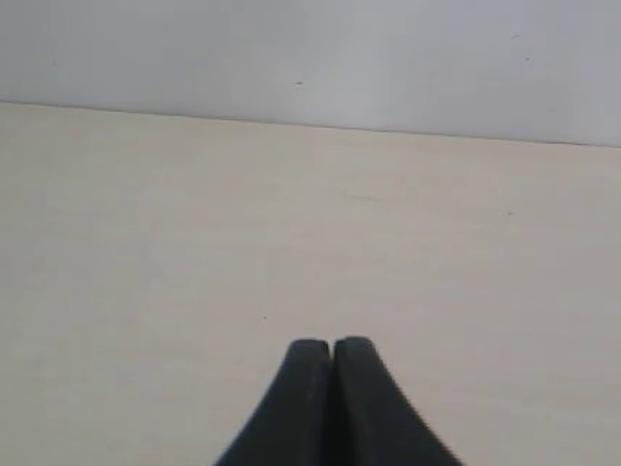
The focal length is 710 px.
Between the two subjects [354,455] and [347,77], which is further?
[347,77]

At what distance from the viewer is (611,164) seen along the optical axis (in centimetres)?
64.0

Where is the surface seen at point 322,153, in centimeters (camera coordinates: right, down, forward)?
(1.1, -7.4, 65.5)

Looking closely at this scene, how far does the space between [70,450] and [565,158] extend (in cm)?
48.6

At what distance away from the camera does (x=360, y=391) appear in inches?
3.85

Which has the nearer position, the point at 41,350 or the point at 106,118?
the point at 41,350

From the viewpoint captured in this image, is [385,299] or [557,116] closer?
[385,299]

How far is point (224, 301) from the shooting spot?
467 mm

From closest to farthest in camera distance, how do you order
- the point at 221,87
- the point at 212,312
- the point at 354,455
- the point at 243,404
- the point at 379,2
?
the point at 354,455, the point at 243,404, the point at 212,312, the point at 379,2, the point at 221,87

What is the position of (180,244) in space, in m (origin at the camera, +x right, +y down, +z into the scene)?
(-0.095, 0.008, 0.524)

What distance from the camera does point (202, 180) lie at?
60.8cm

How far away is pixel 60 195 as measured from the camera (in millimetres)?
584

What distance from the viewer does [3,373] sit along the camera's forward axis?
1.345ft

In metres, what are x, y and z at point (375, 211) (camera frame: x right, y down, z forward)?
(0.051, -0.017, 0.567)

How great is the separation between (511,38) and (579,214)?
17.3 cm

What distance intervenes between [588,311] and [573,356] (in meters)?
0.049

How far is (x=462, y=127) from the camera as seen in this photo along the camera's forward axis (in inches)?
26.95

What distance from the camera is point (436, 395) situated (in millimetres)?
398

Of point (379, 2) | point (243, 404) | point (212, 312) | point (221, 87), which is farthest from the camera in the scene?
point (221, 87)

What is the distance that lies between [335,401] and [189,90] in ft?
2.129

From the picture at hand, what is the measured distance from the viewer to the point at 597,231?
1.786 ft

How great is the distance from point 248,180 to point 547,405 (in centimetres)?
31.4
